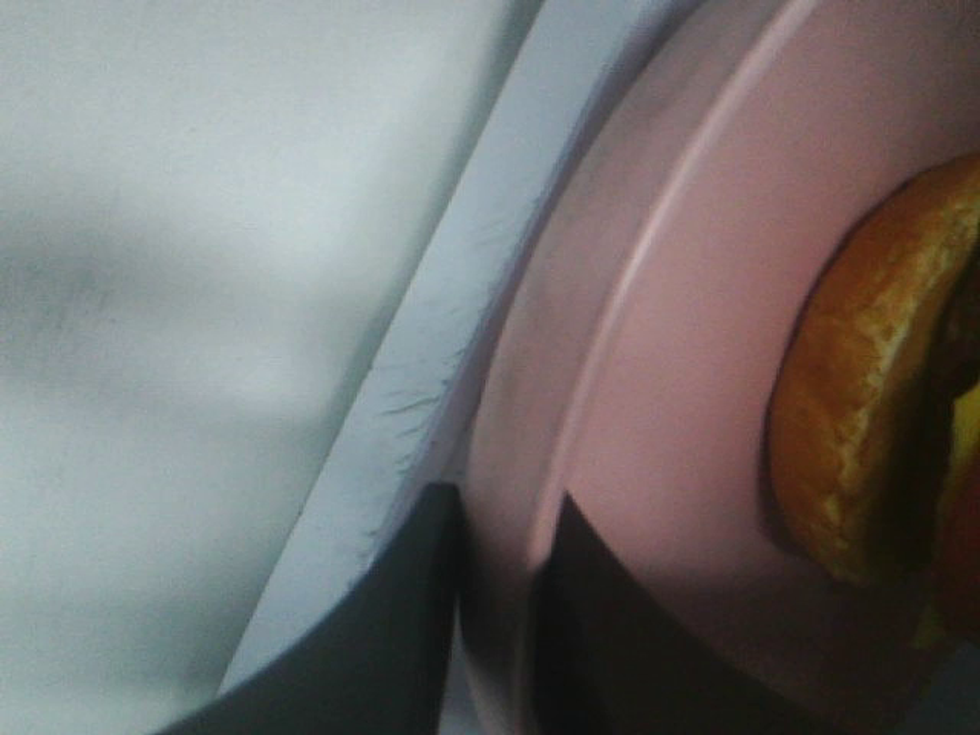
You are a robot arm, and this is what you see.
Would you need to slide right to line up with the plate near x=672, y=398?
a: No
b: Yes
b: Yes
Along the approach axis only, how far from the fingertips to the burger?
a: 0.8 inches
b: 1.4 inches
b: 1.4 inches
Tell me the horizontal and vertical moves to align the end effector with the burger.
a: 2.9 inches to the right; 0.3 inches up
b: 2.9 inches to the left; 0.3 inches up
a: 2.9 inches to the right; 0.3 inches up
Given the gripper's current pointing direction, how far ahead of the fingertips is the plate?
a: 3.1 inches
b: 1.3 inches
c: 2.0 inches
b: 1.3 inches
